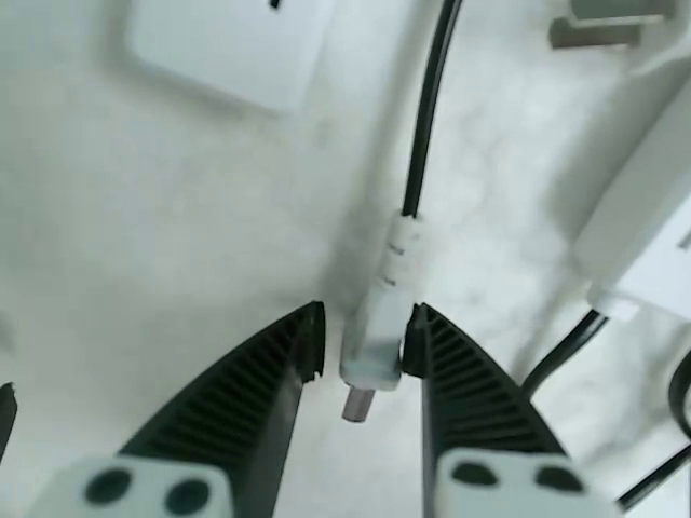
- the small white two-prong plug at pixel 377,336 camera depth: 11.7 cm
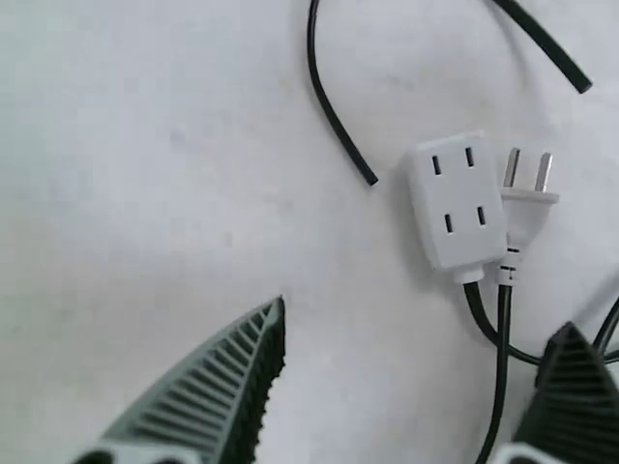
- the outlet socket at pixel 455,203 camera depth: 15.9 cm
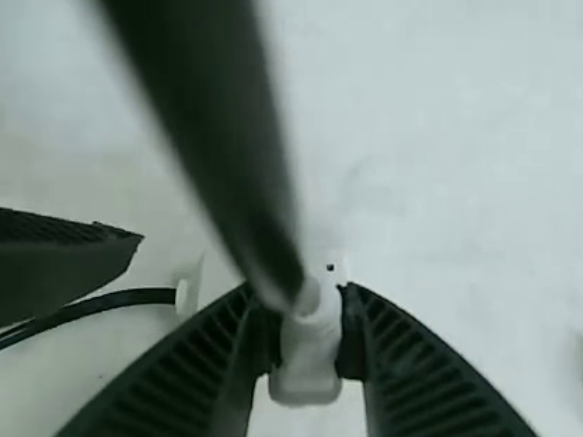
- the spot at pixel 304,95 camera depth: 22.7 cm
